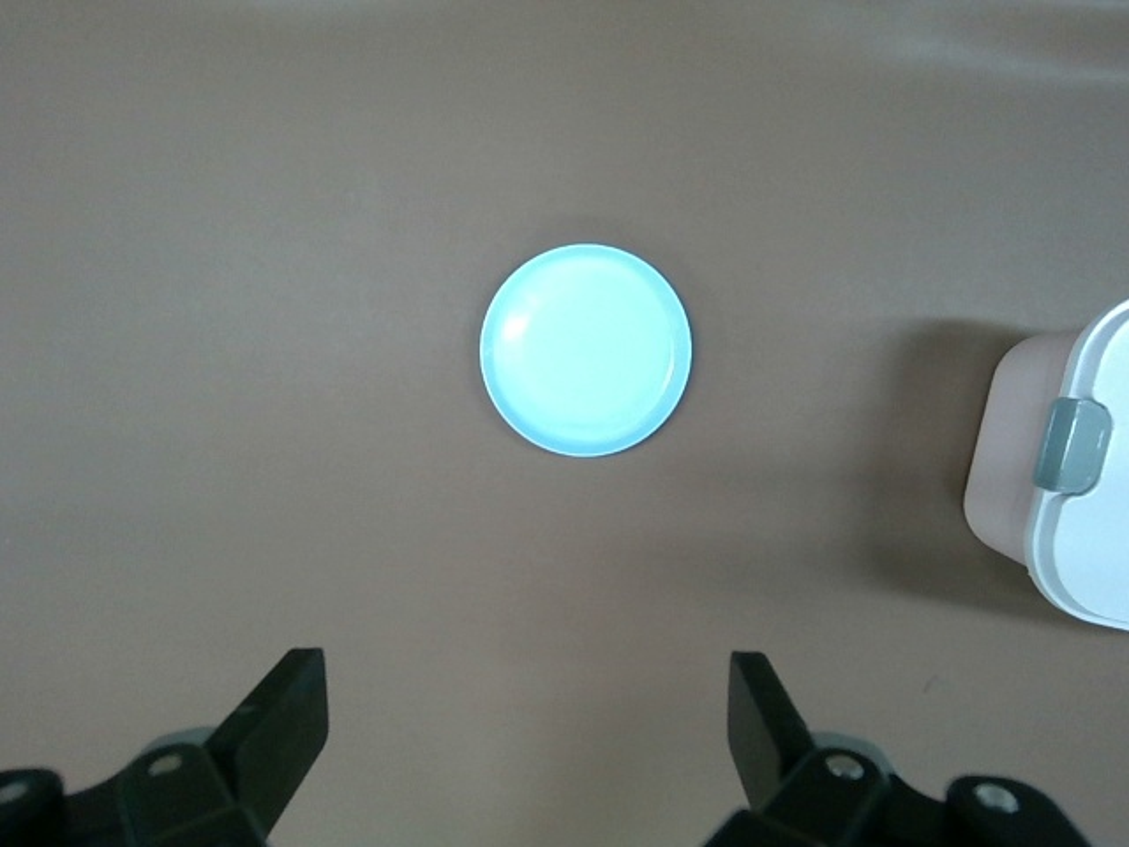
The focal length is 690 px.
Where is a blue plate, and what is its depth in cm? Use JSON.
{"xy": [586, 330], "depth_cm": 61.6}
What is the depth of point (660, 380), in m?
0.614
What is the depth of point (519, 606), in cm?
64.4
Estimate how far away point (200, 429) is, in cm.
63.6
